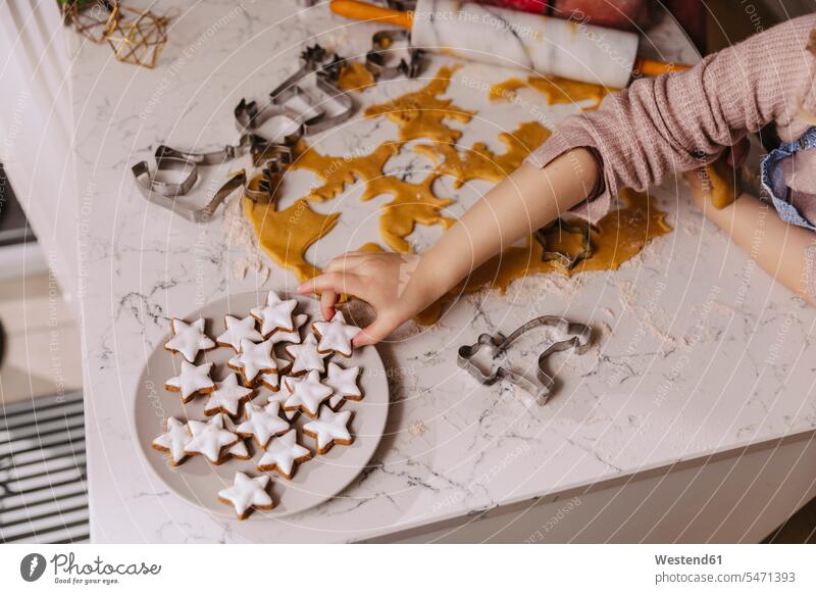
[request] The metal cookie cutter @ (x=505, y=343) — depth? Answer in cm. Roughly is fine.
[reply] roughly 97 cm
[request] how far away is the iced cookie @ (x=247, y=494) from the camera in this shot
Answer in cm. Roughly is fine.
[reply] roughly 89 cm
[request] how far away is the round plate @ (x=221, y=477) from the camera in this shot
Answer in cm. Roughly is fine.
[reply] roughly 90 cm
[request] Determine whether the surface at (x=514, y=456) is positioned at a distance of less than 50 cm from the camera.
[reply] no
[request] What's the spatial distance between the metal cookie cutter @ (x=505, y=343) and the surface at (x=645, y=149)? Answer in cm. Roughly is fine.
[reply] roughly 22 cm
